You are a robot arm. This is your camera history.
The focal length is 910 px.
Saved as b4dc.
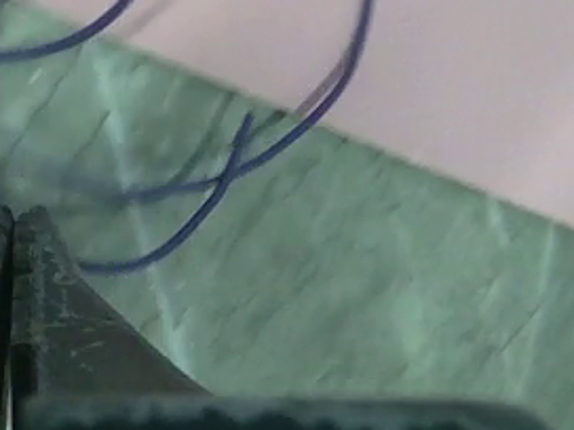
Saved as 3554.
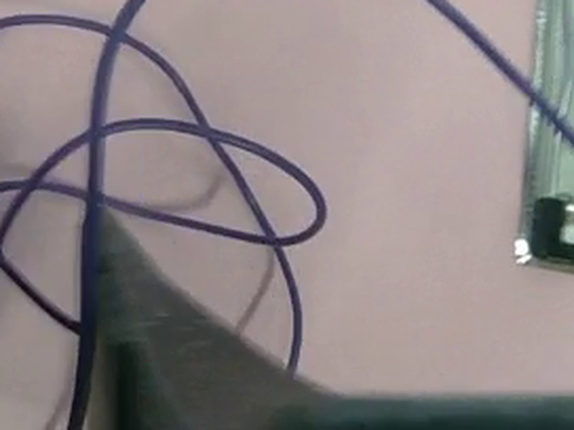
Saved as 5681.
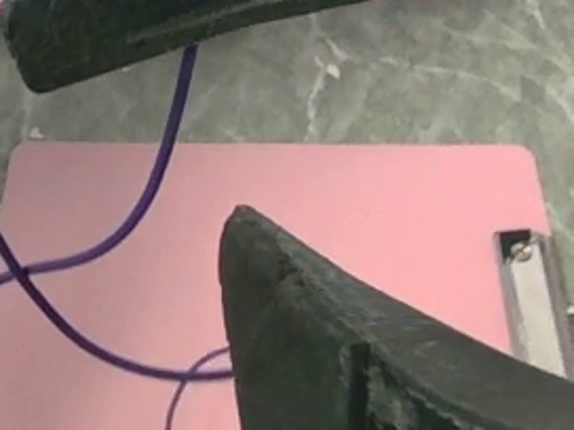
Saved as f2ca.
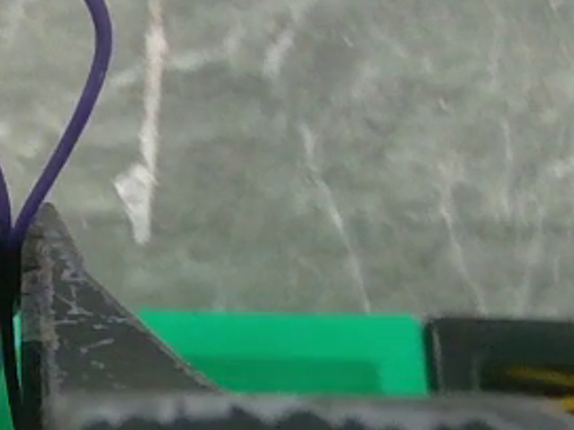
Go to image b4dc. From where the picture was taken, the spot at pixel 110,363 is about 3.3 inches away.
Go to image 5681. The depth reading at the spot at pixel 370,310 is 4.1 inches.
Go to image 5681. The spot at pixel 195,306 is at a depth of 20.2 inches.
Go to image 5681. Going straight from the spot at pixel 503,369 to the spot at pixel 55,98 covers 20.7 inches.
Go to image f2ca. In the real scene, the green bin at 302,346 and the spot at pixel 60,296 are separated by 4.7 inches, point to point.
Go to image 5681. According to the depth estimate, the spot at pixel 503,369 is 3.6 inches from the camera.
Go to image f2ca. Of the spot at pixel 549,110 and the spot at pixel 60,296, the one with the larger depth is the spot at pixel 549,110.
